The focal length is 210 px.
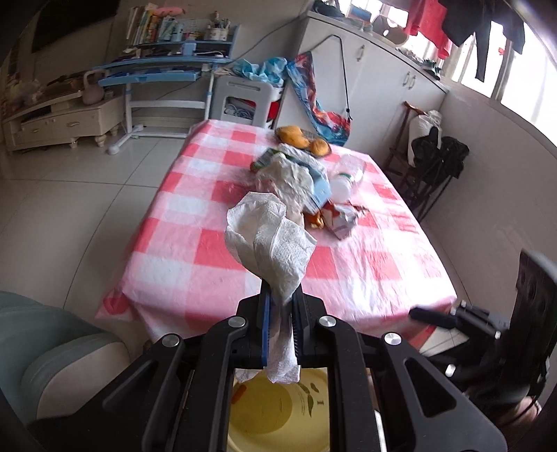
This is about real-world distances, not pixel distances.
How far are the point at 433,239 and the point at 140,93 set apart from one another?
7.588 ft

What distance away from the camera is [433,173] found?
100.2 centimetres

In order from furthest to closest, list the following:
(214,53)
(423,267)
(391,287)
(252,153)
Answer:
(214,53) → (252,153) → (423,267) → (391,287)

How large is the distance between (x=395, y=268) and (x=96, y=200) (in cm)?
112.8

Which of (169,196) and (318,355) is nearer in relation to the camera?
(318,355)

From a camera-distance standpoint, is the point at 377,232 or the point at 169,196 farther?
the point at 377,232

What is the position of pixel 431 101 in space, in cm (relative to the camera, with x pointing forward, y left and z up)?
(109.3, -116.3, 94.1)

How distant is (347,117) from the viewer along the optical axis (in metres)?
1.22

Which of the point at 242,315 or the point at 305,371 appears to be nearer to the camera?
the point at 242,315

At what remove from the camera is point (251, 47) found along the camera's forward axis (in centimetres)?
103.2

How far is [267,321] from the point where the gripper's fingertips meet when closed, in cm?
5.1

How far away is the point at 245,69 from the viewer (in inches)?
37.90

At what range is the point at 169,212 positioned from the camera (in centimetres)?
25.0

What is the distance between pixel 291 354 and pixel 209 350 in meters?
0.05

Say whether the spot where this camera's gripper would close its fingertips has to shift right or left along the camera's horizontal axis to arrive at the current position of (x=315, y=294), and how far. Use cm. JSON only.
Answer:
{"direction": "right", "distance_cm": 4.2}

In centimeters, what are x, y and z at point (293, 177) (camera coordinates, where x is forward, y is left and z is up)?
(25.8, -2.1, 5.9)

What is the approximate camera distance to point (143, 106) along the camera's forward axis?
1.05m

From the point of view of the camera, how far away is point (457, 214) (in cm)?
104.5

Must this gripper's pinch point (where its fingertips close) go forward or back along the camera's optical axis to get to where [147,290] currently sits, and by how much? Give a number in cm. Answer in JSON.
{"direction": "forward", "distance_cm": 4.2}

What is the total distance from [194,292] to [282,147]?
30.0 cm

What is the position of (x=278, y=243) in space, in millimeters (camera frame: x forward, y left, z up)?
(112, -1, -9)

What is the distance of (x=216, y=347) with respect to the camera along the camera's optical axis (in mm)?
60

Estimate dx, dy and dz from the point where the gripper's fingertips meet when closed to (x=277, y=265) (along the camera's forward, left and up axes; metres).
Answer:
(-0.027, 0.000, 0.015)

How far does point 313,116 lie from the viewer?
1.17 meters

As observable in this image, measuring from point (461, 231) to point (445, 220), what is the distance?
151 millimetres

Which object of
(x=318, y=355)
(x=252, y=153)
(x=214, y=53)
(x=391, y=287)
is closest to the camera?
(x=318, y=355)
